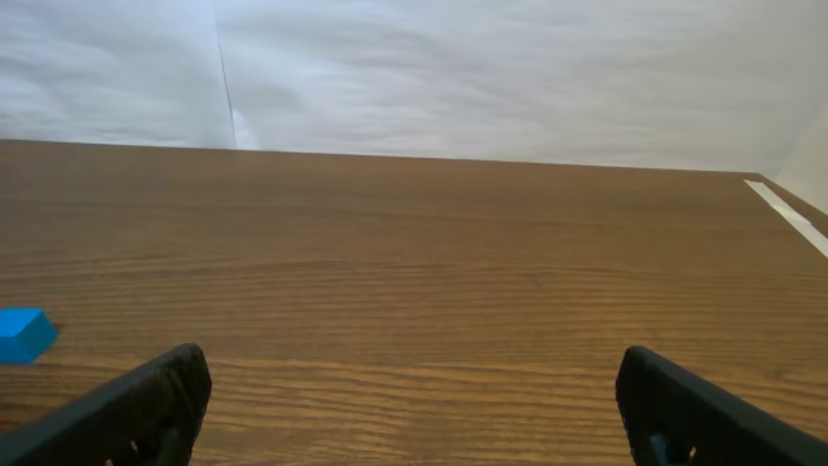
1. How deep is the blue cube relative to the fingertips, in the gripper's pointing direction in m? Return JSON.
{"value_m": 0.146}
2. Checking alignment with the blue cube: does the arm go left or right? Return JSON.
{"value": "left"}
